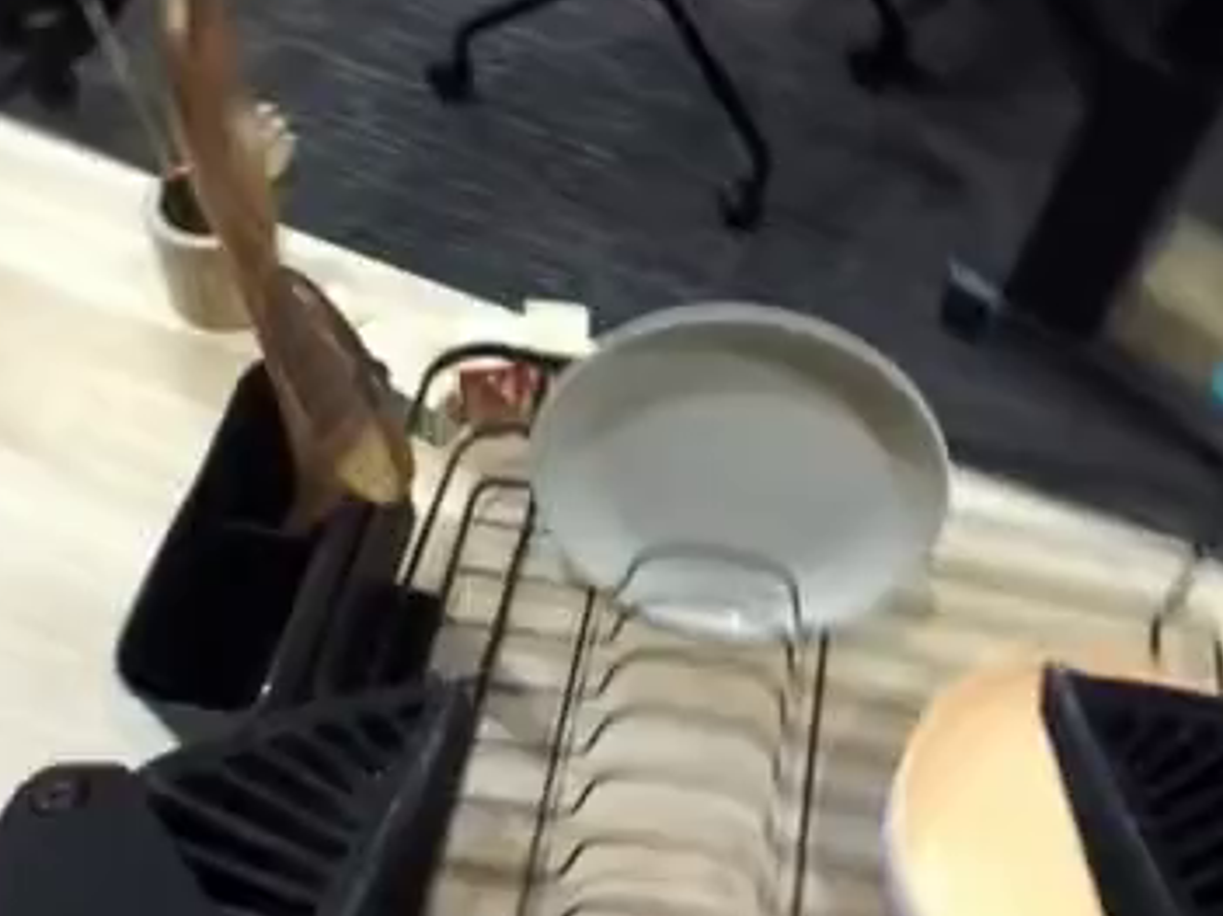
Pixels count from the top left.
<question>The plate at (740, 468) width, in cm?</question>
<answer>17.4 cm</answer>
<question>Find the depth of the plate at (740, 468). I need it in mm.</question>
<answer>545 mm</answer>
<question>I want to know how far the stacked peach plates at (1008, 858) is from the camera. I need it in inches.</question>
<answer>20.2 in</answer>
